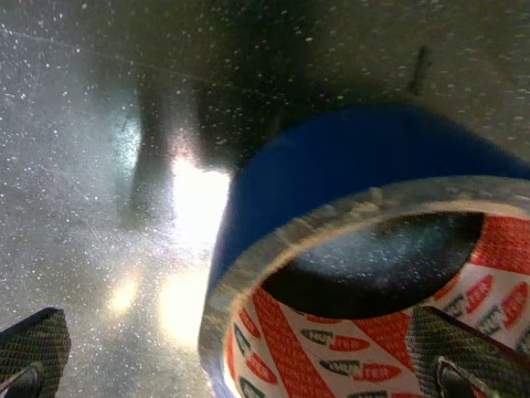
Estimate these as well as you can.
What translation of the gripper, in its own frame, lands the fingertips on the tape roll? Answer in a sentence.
That's 25 mm to the right, 50 mm up and 14 mm back.
